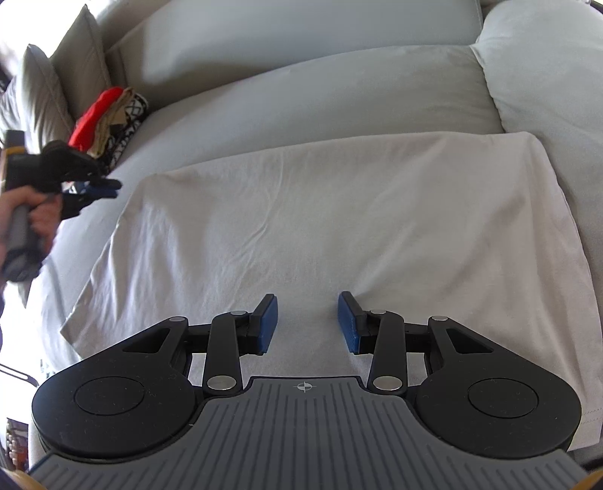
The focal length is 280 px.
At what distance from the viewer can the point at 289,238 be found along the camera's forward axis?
216 millimetres

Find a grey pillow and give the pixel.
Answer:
(42, 94)

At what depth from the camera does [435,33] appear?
0.315m

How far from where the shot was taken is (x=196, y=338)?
8.5 centimetres

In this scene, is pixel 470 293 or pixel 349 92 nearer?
pixel 470 293

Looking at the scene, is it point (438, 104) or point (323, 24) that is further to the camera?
point (323, 24)

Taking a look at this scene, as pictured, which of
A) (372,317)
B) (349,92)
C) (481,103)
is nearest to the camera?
(372,317)

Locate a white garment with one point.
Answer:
(302, 218)

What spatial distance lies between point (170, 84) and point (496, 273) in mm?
731

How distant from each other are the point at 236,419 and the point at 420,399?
39 millimetres

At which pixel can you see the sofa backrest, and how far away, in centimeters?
(302, 33), 39.5 centimeters

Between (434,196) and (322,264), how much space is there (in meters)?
0.102

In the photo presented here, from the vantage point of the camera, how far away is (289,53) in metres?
0.425

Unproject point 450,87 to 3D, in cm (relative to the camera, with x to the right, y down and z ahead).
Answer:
(19.0, -20.7, 29.6)

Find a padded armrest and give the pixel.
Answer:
(546, 75)

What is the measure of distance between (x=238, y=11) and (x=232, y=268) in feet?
1.689

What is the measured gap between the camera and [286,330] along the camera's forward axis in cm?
17.8

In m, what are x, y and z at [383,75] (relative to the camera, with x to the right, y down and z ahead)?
(0.112, -0.246, 0.351)

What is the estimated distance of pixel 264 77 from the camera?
45.7cm

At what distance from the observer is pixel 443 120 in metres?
0.266

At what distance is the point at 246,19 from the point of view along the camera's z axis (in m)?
0.406
